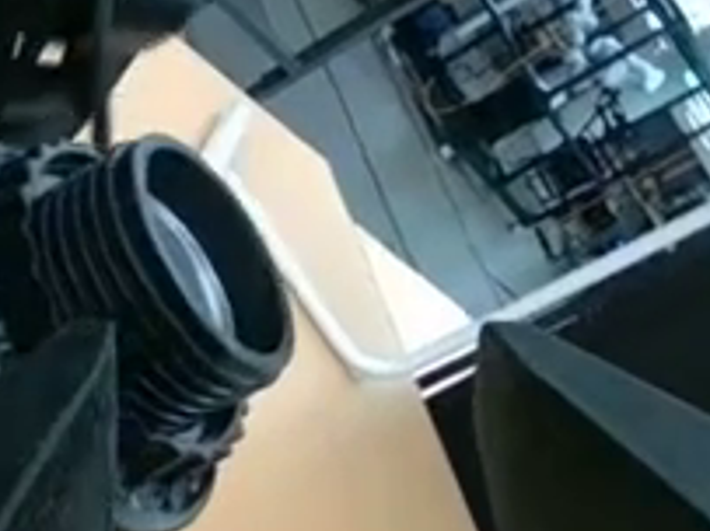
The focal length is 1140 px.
Find the distance between the surface at (x=620, y=452) and the camera. In centimetres, please. Just the number.
Answer:
8.1
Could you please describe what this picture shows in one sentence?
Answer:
A close-up, tilted view shows a black, ribbed cylindrical part with a round opening beside dark gripper fingers, above a light tan surface with a white rounded edging, with a grey floor and cluttered shelving in the background.
Is the black threaded socket at (x=113, y=284) nearer to the camera than the surface at (x=410, y=365), or the other way round?
Answer:
black threaded socket at (x=113, y=284)
In three-dimensional space, how far apart are the surface at (x=194, y=131) and the surface at (x=673, y=26)? In centimetres, please. Just the number.
Answer:
508.9
I need the actual distance from the surface at (x=410, y=365) to the black threaded socket at (x=113, y=284), not the on-screen one. In centimetres, please. Just the number.
Answer:
123.8
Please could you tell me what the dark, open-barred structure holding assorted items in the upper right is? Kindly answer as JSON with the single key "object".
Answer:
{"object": "rack"}
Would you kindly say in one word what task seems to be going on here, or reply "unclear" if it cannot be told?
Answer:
Unclear
